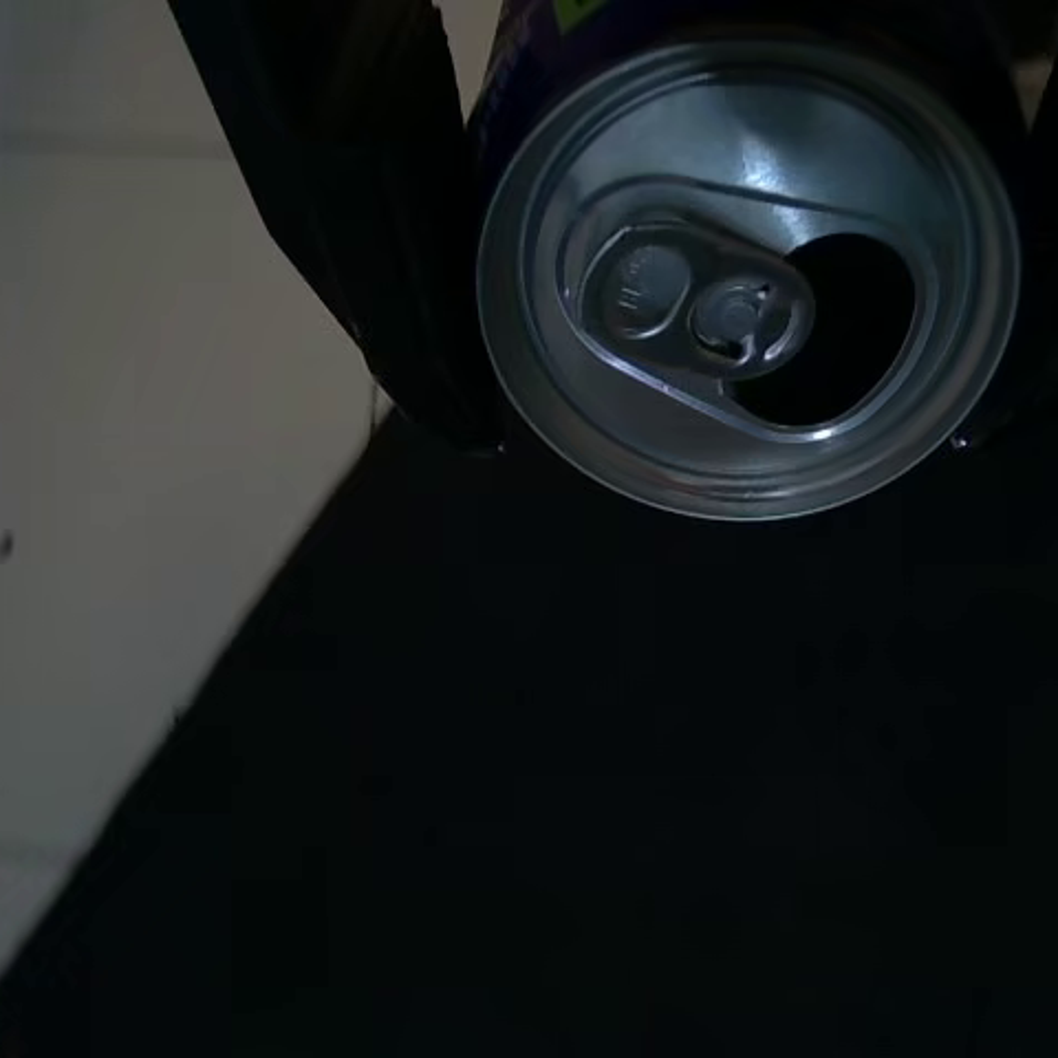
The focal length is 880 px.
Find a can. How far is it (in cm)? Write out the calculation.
Position in the image: (750, 258)
Edge pixels: (479, 260), (1019, 260)
Size in pixels = 1019 - 479 = 540 px
Real size ≈ 4.9 cm
Distance = focal length × real size / size in pixels = 880 × 4.9 / 540 = 8.0 cm
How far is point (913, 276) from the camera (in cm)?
8.1
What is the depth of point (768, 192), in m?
0.08
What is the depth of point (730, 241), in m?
0.08
